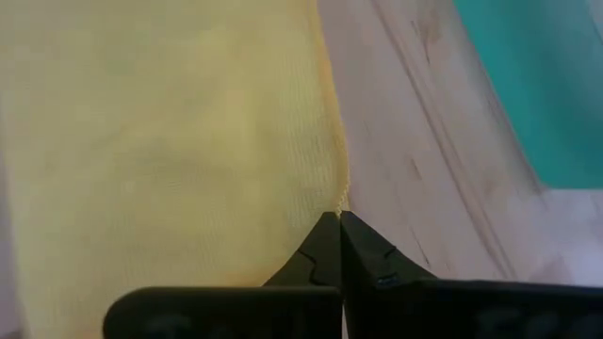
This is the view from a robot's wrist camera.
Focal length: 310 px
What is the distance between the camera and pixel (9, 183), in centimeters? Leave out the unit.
12.0
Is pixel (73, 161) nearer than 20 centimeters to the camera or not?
Yes
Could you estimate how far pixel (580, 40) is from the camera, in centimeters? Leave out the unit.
18.2
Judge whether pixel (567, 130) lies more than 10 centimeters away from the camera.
Yes
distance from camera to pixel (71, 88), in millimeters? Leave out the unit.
134
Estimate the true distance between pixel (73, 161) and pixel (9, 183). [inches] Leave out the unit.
0.9
